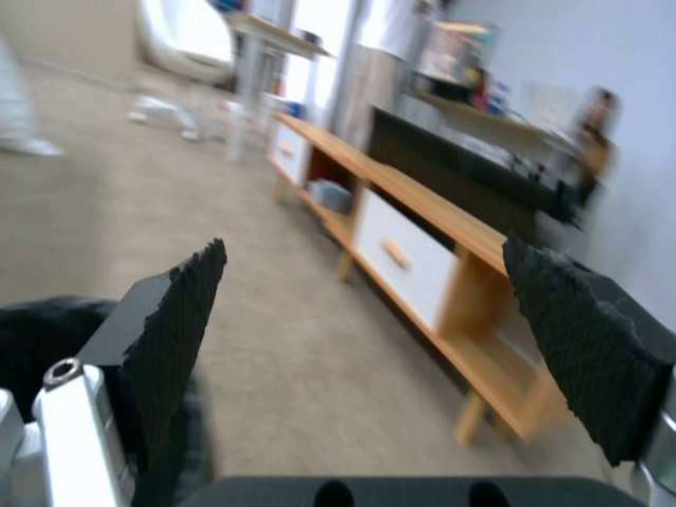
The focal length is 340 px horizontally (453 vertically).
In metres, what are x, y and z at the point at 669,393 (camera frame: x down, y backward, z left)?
(0.021, -0.068, -0.066)

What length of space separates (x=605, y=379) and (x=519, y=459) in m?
1.079

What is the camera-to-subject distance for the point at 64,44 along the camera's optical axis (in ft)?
8.953

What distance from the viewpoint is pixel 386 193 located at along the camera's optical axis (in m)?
1.290

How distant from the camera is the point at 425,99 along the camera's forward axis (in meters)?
2.838

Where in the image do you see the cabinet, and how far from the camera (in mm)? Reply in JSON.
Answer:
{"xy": [415, 239], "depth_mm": 1102}

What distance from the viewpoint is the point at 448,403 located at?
41.96 inches

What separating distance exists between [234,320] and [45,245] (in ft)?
1.905

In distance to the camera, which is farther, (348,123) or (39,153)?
(348,123)

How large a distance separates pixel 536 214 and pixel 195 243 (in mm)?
1211

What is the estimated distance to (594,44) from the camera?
10.024ft

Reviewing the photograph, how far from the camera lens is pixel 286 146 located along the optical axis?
1.909 meters

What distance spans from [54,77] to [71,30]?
0.331 m

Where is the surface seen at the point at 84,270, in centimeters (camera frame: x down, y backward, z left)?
(3.5, -97.9, 72.8)

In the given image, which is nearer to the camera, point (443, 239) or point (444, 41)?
point (443, 239)

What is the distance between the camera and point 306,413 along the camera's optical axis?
0.845m

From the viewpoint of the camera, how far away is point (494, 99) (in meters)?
2.366

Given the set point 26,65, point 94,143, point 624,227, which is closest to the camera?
point 94,143
